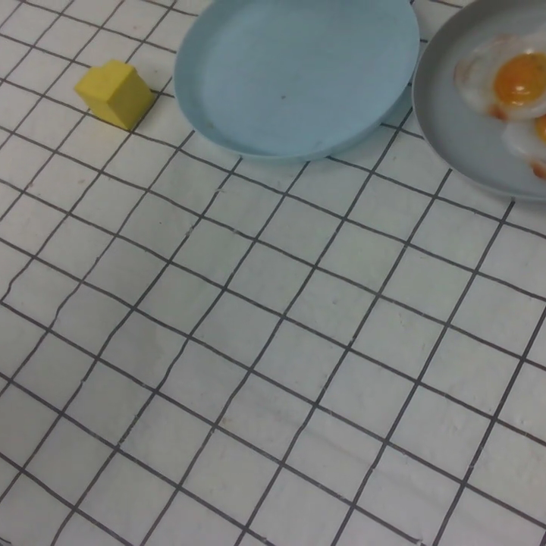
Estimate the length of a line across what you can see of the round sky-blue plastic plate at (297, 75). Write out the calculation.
Physical size ≈ 18.3 cm
Edge pixels: (173, 81), (411, 81)
Size in the image = 411 − 173 = 238 px
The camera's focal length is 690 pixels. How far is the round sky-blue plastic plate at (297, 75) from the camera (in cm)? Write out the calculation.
Distance = focal length × physical size ÷ size in the image = 690 × 18.3 ÷ 238 = 53.1 cm
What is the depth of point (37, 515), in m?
0.413
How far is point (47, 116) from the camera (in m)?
0.560
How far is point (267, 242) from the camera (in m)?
0.468
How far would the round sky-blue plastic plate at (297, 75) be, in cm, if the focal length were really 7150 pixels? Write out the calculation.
Distance = focal length × physical size ÷ size in the image = 7150 × 18.3 ÷ 238 = 549.8 cm
